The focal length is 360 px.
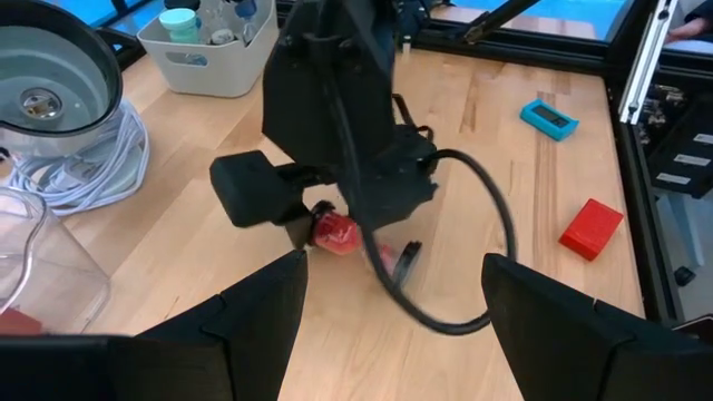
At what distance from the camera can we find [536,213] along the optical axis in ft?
1.247

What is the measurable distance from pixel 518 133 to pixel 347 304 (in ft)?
1.036

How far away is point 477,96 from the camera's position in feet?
1.680

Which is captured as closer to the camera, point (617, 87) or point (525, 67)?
point (617, 87)

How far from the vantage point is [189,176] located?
0.418m

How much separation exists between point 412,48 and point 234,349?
0.615m

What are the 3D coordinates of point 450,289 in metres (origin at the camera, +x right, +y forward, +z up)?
(0.082, 0.327, -0.077)

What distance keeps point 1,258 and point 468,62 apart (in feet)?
2.067

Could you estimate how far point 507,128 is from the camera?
467 millimetres

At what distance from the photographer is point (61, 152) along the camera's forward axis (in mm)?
339

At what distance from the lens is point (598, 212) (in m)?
0.360

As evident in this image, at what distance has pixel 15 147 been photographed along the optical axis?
31.6 centimetres

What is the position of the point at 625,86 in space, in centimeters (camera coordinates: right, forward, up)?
(36.0, 48.3, 15.9)

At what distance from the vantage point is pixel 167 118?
1.593 feet

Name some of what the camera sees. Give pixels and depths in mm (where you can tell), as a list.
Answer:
- red plug [334,231]: 283 mm
- black cable [509,228]

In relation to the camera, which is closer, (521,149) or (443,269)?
(443,269)

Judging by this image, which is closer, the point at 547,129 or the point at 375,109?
the point at 375,109

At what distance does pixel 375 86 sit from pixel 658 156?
0.646 metres
